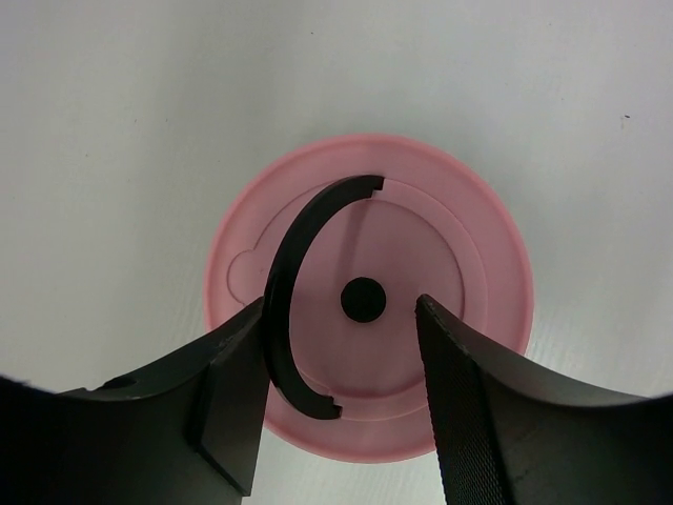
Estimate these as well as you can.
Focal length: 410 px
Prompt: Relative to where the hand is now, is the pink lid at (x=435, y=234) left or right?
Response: right

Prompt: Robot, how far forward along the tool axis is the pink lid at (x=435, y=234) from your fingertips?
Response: around 29 mm

